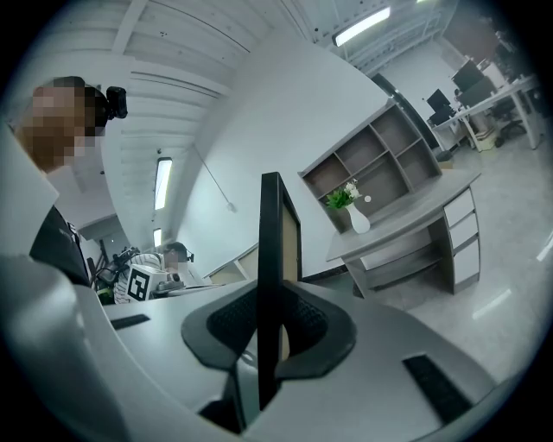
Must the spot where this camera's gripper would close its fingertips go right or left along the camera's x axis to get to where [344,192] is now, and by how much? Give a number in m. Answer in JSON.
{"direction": "right", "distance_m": 0.415}

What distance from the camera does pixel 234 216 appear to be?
173.7 cm

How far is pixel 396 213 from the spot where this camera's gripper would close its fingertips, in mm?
907

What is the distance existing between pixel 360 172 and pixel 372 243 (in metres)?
0.57

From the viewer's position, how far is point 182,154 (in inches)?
69.58

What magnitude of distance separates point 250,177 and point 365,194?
1148mm

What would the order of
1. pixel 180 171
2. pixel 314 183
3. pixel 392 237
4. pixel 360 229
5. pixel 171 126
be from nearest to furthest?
pixel 392 237
pixel 360 229
pixel 314 183
pixel 171 126
pixel 180 171

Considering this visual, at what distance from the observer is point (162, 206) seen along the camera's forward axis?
1962 mm

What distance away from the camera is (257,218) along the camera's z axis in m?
1.54

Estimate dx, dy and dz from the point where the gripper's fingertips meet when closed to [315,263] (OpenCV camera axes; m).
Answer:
(0.440, 0.438, 1.220)

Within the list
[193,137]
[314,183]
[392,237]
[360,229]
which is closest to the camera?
[392,237]

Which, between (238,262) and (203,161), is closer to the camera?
(238,262)

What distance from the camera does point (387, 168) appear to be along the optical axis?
760 millimetres

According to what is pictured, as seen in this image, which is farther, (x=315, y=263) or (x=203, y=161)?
(x=203, y=161)

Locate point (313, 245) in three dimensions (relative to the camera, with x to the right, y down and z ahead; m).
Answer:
(0.382, 0.279, 1.281)

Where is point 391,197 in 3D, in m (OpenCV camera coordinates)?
(0.892, -0.160, 0.801)

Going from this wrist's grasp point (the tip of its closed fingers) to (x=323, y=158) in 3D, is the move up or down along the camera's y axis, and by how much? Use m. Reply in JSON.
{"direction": "up", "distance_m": 0.497}

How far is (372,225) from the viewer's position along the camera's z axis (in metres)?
0.73

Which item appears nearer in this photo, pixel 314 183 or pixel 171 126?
pixel 314 183

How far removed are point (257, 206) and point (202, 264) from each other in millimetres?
2537

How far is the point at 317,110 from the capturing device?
876 mm

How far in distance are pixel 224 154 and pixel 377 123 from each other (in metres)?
1.62

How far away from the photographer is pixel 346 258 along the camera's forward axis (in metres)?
0.70

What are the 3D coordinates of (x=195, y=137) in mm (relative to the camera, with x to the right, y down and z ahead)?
(-1264, -1278, 1688)

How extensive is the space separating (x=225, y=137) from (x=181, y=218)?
2425 mm

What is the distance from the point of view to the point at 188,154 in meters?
1.87

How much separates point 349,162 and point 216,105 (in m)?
1.79
